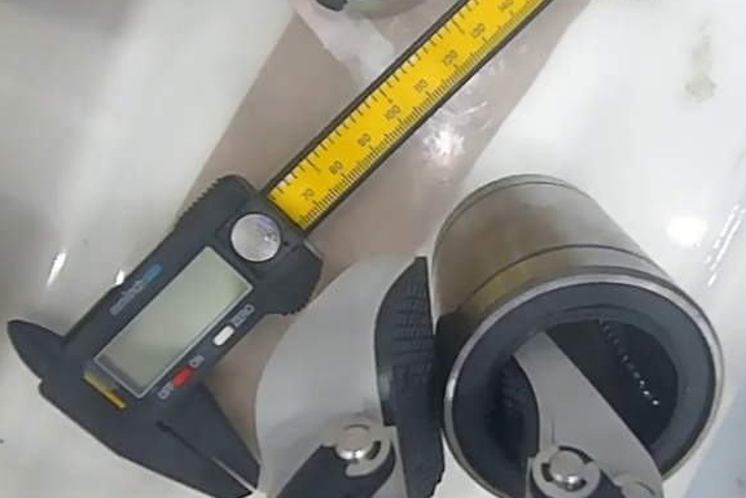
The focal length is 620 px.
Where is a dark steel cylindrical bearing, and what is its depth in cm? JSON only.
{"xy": [529, 256], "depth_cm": 12.5}
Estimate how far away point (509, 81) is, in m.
0.169
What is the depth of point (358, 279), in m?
0.124
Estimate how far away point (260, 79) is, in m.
0.157
